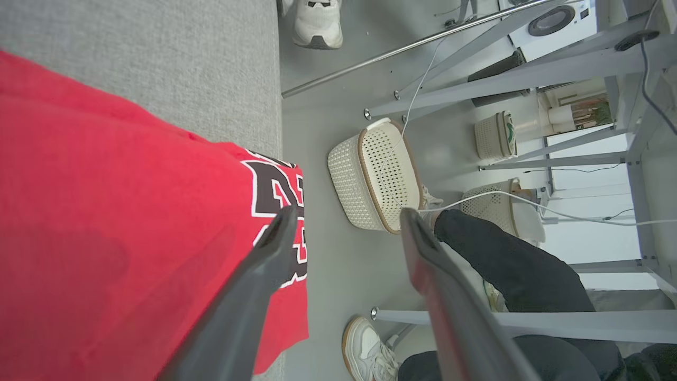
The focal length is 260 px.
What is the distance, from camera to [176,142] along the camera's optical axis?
0.463 feet

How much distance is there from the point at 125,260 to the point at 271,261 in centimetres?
8.9

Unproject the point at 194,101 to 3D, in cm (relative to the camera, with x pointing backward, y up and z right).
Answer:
(-17.1, 5.9, -9.5)

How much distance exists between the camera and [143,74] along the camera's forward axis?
146 mm

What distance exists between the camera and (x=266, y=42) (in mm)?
234

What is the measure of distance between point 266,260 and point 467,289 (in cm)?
5.8

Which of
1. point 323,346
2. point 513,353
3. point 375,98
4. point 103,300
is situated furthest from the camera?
point 375,98

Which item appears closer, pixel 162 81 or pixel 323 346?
pixel 162 81

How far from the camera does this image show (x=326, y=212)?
0.794 metres

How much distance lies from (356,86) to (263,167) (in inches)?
35.15

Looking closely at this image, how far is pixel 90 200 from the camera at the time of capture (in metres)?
0.112

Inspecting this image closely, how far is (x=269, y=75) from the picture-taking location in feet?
0.773

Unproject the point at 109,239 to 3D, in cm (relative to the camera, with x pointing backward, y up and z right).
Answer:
(-11.6, -2.3, -10.5)

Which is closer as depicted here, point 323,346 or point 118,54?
point 118,54

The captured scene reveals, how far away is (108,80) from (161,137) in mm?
42

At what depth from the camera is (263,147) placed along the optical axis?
22.1 cm

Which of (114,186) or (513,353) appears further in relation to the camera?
(114,186)

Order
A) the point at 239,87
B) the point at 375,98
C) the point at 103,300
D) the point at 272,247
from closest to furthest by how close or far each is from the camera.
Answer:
1. the point at 272,247
2. the point at 103,300
3. the point at 239,87
4. the point at 375,98

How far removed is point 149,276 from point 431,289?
13.2 centimetres

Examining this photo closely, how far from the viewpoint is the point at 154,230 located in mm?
130

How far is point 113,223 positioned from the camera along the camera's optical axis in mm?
117

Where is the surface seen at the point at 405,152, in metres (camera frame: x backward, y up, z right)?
(-0.879, 0.126, 0.230)

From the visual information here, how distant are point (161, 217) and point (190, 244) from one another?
0.069 feet
